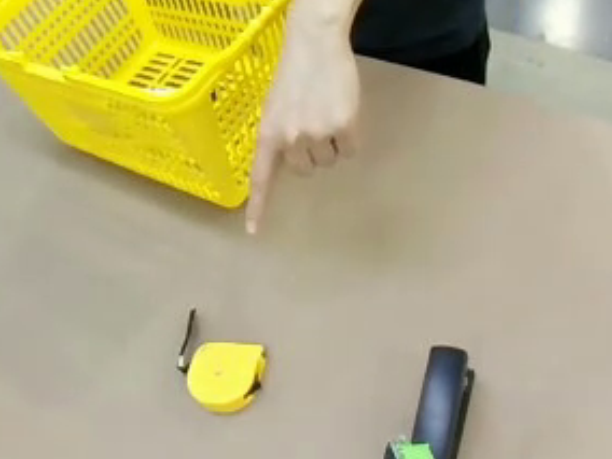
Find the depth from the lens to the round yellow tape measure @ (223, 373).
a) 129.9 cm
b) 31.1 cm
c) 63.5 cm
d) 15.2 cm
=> c
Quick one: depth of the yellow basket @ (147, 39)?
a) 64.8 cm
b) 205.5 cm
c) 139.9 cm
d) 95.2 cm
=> d
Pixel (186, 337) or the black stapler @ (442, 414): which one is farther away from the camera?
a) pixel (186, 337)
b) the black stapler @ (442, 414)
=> a
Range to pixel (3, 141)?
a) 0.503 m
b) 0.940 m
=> b
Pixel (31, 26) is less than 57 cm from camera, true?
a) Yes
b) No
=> b
